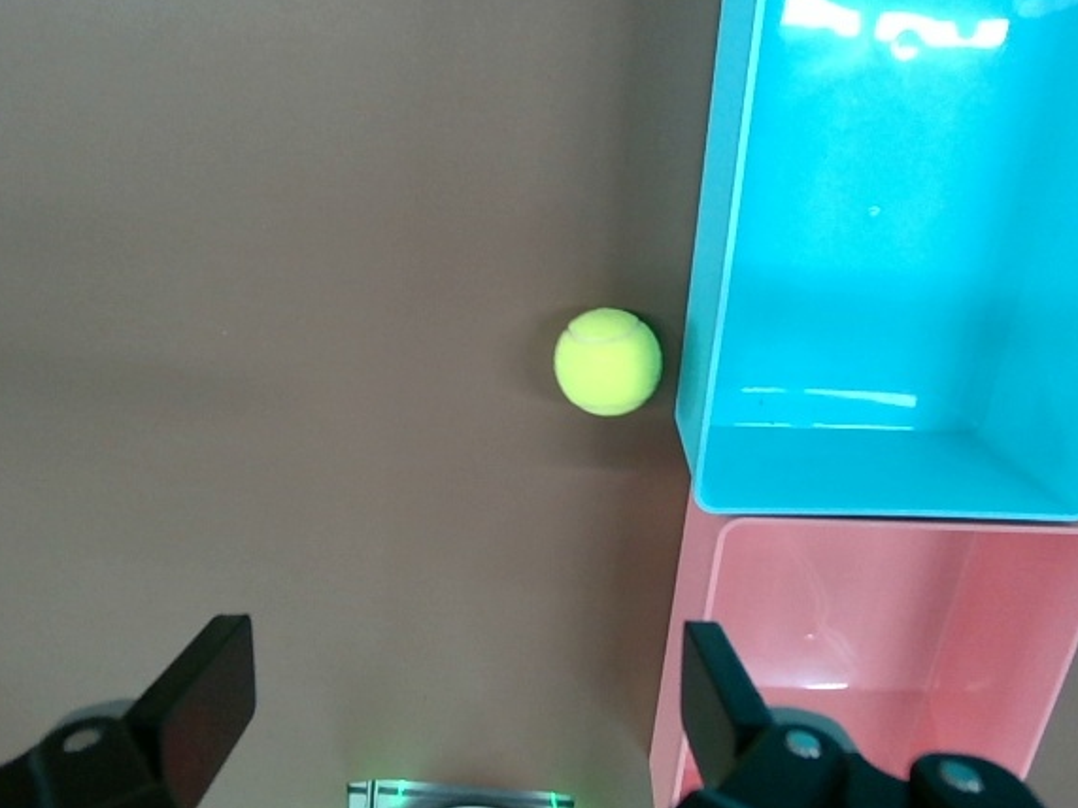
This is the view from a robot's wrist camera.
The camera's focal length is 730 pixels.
**Question:** For my lab report, what is the width of the tennis ball at x=606, y=353, in millimetres?
**Answer:** 67

**Question:** The pink bin at x=926, y=633 or the blue bin at x=905, y=319: which one is nearer the camera?
**Answer:** blue bin

